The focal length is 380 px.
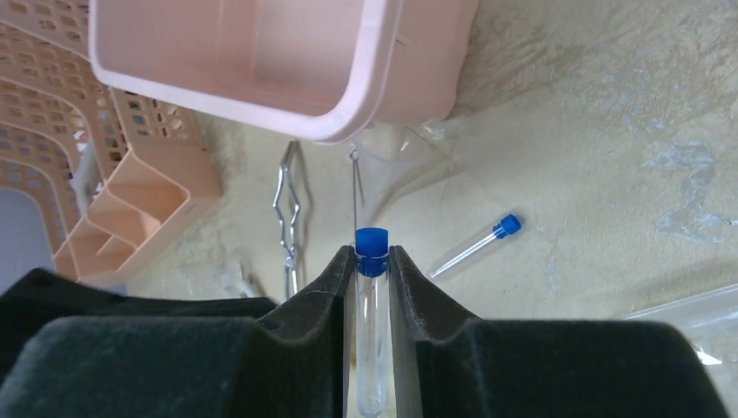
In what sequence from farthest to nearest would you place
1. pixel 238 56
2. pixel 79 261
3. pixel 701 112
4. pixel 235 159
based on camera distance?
pixel 79 261
pixel 235 159
pixel 238 56
pixel 701 112

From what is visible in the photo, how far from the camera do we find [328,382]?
0.072m

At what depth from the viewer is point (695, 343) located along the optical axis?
0.713 feet

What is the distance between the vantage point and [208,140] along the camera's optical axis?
0.470 m

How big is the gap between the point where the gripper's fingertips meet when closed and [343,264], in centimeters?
3.0

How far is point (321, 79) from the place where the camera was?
355 millimetres

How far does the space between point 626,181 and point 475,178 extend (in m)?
0.096

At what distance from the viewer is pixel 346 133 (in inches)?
6.69

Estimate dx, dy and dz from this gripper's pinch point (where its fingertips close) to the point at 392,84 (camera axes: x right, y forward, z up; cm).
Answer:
(1.0, 4.5, 8.3)

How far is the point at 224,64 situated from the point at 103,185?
216mm

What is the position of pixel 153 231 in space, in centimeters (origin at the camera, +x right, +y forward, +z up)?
(-30.8, 52.0, -2.2)

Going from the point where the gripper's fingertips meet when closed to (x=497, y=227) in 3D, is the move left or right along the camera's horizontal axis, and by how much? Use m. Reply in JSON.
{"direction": "right", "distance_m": 0.089}

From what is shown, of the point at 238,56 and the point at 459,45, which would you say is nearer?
the point at 459,45

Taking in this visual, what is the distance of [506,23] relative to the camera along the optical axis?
261mm

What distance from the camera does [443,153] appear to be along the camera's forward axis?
0.971 ft

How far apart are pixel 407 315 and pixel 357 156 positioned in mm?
272

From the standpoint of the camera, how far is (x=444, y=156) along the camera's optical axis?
11.64 inches

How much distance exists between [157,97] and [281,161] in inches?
5.83

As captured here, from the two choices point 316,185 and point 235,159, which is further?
point 235,159

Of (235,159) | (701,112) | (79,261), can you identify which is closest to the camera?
(701,112)

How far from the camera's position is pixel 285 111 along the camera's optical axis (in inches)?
7.31

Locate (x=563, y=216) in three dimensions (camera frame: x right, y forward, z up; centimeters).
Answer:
(12.5, 25.2, -0.1)

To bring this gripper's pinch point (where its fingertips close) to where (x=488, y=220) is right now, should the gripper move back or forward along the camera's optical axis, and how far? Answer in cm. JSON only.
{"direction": "forward", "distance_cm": 13.1}

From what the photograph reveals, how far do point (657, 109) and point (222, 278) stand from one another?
464mm

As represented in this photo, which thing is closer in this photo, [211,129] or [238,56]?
[238,56]

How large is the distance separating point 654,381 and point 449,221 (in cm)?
27.0

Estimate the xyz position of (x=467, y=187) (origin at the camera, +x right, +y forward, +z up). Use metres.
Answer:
(0.070, 0.287, 0.021)
